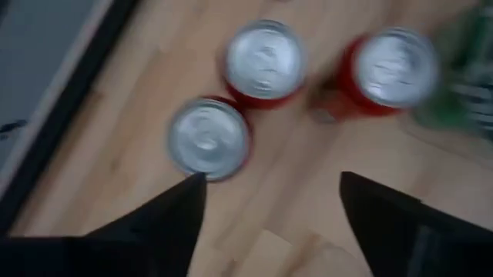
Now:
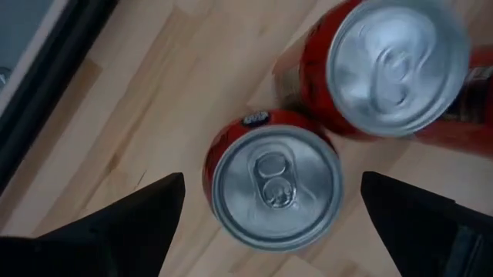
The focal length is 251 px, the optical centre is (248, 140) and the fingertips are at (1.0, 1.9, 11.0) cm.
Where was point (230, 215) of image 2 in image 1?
[180, 160]
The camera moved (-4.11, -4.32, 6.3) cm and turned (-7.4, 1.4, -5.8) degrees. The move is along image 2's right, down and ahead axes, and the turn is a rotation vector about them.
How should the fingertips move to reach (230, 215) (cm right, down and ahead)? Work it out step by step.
In image 1: (180, 160)
Lens distortion: small
Without the rotation = (180, 160) rotated by (7.4, -1.4, 5.8) degrees = (173, 120)
Disparity in y = 120 - 215 = -95 px
Pixels from centre = 120 - 140 = -20 px
Depth = (focal length · move down - pixels from centre · move ahead) / disparity = (251 · (-4.32) - (-20) · 6.3) / (-95) = (-1084.32 - (-126)) / (-95) = -958.32 / (-95) = 10.1 cm
Right of the camera = (x - centre x) · depth / focal length = (230 - 248) · 10.1 / 251 = -0.7 cm
Down from the camera = (y - centre y) · depth / focal length = (215 - 140) · 10.1 / 251 = 3.0 cm
Offset = (right, down, depth) - fingertips = (-0.7, 3.0, 10.1) - (1.0, 1.9, 11.0) = (-1.7, 1.1, -0.9) cm
Would the fingertips close on that exact spot? yes
